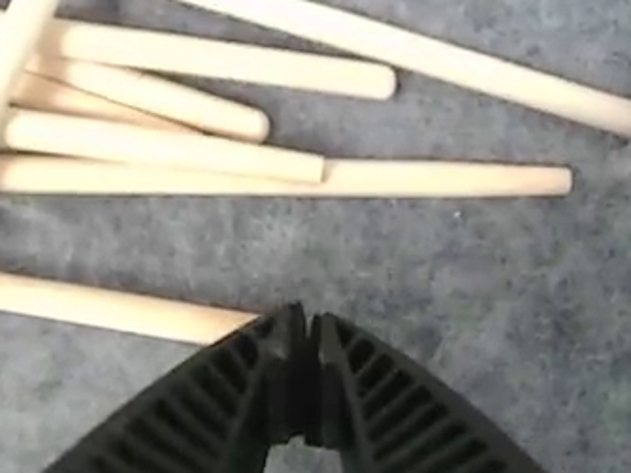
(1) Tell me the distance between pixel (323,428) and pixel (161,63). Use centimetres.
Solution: about 6.1 cm
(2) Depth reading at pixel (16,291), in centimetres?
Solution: about 13.1 cm
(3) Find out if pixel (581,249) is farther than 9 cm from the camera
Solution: yes
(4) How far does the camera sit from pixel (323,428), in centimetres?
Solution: about 11.8 cm
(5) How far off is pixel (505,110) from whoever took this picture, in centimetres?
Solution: about 13.7 cm
